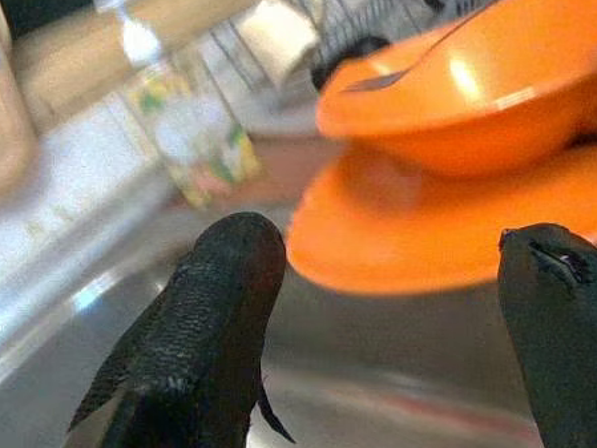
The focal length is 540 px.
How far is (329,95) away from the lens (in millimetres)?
337

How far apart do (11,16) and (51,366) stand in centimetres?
34.3

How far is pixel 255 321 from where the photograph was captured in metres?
0.083

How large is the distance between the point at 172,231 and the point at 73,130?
0.508 ft

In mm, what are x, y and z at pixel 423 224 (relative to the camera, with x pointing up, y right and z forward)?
(0, 60, 255)

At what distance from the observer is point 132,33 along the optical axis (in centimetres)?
43.7

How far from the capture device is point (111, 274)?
43.8 cm

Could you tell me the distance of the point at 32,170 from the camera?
49.1 cm

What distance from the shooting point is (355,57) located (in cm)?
43.5

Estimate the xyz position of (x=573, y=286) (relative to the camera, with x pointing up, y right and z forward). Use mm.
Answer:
(-9, 38, 71)

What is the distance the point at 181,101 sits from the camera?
44.4 centimetres

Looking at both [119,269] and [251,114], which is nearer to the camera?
[119,269]

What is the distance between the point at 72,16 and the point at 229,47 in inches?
6.41

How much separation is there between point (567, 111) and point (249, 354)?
0.194m

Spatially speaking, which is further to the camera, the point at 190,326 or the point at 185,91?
the point at 185,91

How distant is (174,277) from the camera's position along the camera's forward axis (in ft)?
0.261

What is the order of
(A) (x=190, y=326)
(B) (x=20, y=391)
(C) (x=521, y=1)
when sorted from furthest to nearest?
1. (B) (x=20, y=391)
2. (C) (x=521, y=1)
3. (A) (x=190, y=326)

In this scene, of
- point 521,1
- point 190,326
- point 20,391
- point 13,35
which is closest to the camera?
point 190,326

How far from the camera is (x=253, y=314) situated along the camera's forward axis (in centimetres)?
8.1

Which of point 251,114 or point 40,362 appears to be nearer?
point 40,362

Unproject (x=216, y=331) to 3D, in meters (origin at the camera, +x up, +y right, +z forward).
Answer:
(-0.013, -0.010, 0.068)

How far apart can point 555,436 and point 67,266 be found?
459mm

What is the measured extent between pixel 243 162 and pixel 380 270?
275 mm
